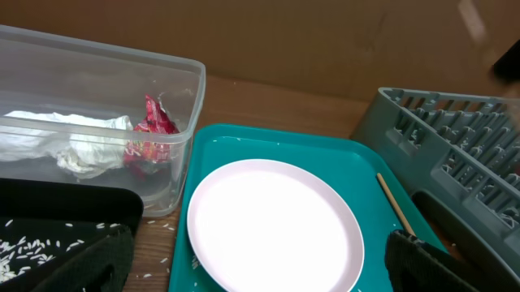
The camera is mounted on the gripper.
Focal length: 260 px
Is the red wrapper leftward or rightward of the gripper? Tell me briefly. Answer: Left, no doubt.
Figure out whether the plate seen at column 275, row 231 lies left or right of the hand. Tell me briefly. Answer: Easy: right.
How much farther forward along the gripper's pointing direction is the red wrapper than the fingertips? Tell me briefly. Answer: Roughly 13.1 cm ahead of the tips.
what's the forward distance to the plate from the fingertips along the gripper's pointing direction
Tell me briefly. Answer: 14.4 cm from the fingertips.
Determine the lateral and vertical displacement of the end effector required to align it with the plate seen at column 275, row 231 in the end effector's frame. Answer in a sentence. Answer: Move the gripper 1.6 cm to the right and 13.5 cm down.
